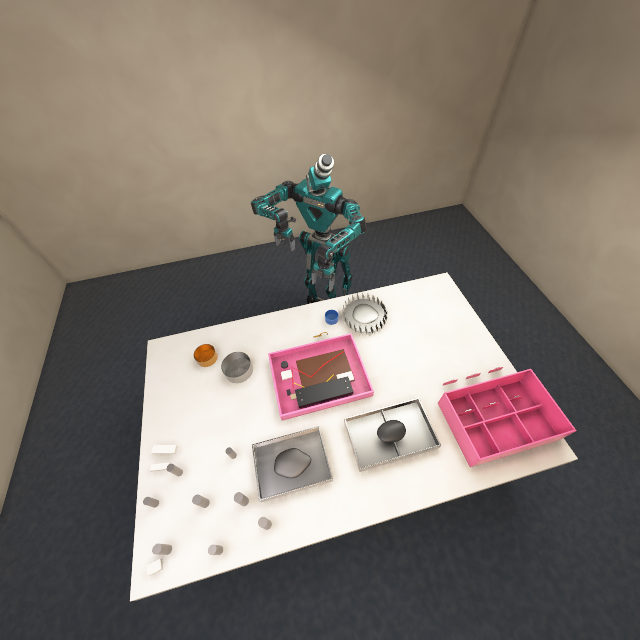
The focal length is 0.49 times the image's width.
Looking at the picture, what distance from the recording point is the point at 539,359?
2.706m

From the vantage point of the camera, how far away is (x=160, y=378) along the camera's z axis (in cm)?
193.5

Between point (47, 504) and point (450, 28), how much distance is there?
457.5 cm

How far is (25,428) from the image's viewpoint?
253.3cm

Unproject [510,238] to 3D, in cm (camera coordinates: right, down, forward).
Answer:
(196.9, -84.3, 337.2)

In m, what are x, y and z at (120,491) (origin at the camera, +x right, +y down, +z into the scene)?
(-1.369, 1.177, 2.238)

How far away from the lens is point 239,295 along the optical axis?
3265 mm

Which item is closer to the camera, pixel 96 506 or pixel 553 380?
pixel 96 506

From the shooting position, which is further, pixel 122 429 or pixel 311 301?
pixel 311 301

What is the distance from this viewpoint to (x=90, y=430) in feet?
8.209

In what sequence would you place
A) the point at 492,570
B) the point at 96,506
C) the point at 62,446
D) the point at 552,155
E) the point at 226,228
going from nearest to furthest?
the point at 492,570 → the point at 96,506 → the point at 62,446 → the point at 552,155 → the point at 226,228

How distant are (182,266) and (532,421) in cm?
338.1

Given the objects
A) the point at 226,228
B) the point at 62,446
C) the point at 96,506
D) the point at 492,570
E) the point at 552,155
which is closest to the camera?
the point at 492,570

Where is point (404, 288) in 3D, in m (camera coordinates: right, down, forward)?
(0.590, -0.220, 2.278)

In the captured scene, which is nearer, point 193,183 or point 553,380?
point 553,380

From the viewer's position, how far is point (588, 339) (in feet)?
9.088

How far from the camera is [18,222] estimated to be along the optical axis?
286.8 cm

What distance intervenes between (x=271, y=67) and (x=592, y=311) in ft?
10.484

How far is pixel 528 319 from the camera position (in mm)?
2950

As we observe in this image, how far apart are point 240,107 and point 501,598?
12.302 ft

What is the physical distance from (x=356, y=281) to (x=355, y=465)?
6.710 feet

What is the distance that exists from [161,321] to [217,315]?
532 millimetres

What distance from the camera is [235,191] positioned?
3.154 metres
